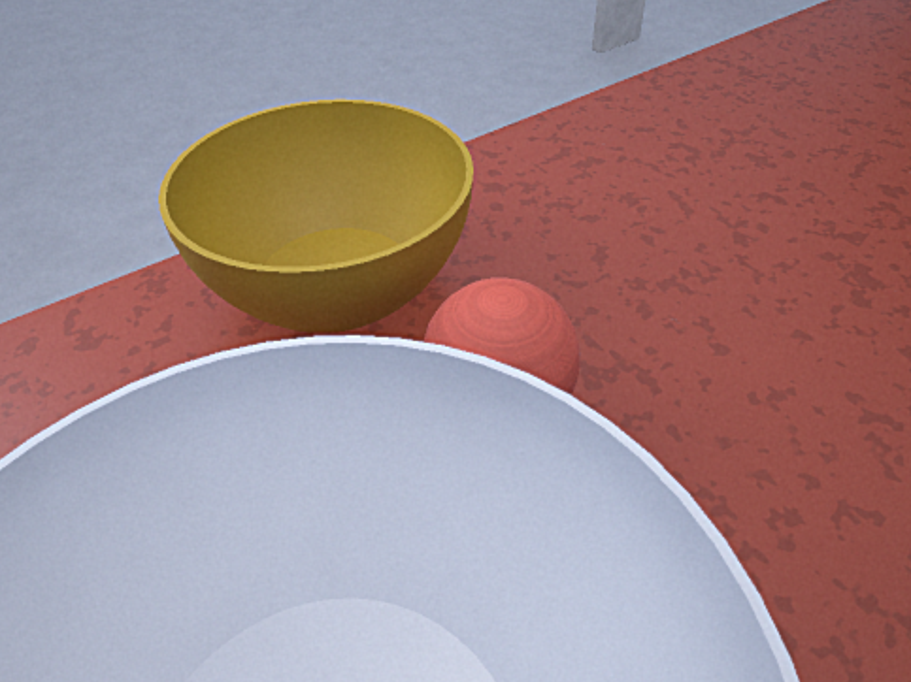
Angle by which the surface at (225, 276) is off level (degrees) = 84
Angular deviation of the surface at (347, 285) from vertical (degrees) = 7
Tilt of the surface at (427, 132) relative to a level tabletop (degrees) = 84
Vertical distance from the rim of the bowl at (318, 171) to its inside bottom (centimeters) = 6.6
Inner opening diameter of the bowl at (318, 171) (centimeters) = 14.4
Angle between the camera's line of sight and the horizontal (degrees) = 46
